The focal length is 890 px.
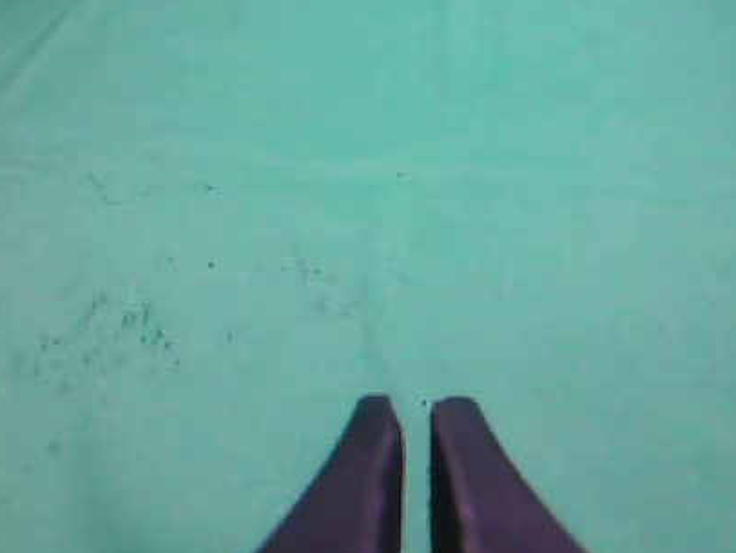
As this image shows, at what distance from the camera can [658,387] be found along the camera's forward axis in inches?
11.56

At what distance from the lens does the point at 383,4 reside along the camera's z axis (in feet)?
1.699

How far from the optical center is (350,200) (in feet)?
1.255

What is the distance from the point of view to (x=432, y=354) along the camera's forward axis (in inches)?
12.34

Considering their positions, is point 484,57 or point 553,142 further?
point 484,57

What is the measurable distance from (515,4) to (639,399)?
0.292m

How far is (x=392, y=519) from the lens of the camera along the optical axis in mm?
92

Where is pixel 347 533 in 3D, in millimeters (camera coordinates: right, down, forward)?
(-2, 23, 83)

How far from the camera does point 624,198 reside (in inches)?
14.43

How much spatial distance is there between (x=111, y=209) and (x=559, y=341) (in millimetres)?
202

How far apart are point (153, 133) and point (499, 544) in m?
0.383

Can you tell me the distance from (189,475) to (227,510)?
0.74 inches

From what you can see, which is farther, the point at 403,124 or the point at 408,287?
the point at 403,124

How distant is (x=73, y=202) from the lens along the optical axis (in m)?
0.399

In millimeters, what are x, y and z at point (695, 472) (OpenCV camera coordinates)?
(98, 58, 270)

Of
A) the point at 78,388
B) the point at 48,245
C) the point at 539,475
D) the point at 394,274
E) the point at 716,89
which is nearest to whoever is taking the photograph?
the point at 539,475

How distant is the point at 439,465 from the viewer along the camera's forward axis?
0.101m
